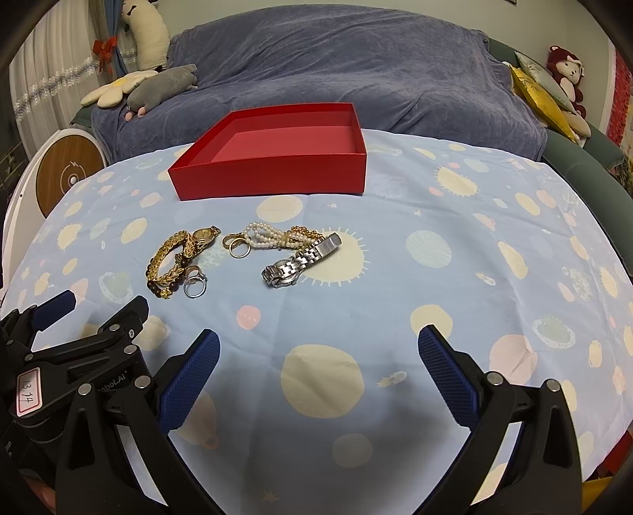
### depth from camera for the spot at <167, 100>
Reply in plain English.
The spot at <167, 100> sits 868 millimeters from the camera.

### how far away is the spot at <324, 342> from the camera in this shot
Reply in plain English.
The depth of the spot at <324, 342> is 160 millimeters.

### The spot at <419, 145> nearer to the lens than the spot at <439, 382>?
No.

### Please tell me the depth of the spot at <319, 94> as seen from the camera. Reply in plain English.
The spot at <319, 94> is at a depth of 733 millimeters.

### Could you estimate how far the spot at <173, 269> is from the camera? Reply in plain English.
Looking through the camera, the spot at <173, 269> is about 185 millimeters away.

